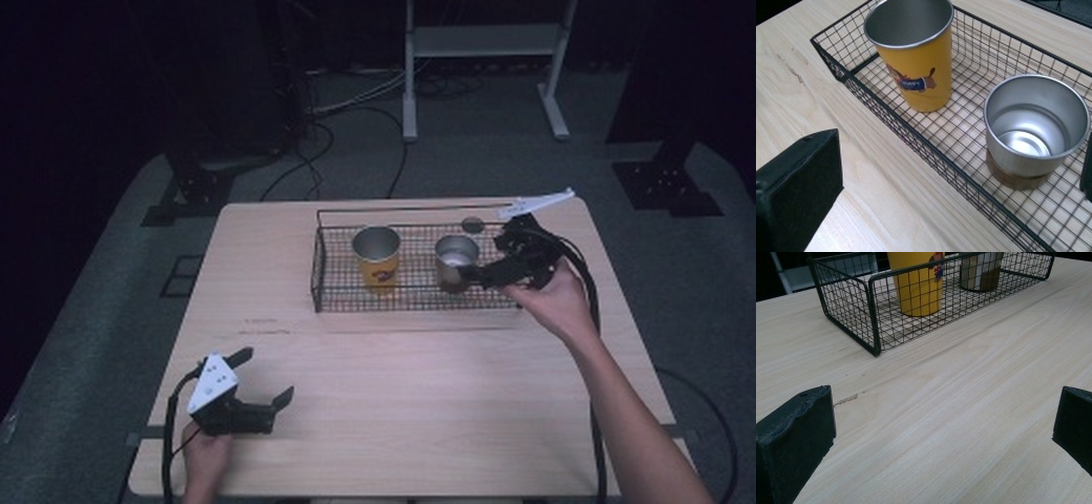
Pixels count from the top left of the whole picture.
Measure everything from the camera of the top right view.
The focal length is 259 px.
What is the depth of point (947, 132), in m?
0.295
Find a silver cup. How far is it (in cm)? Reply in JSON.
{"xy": [1035, 125], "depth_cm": 26.0}
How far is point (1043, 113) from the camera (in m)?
0.243
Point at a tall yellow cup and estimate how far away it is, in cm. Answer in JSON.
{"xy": [917, 49], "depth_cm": 21.7}
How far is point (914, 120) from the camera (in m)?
0.311
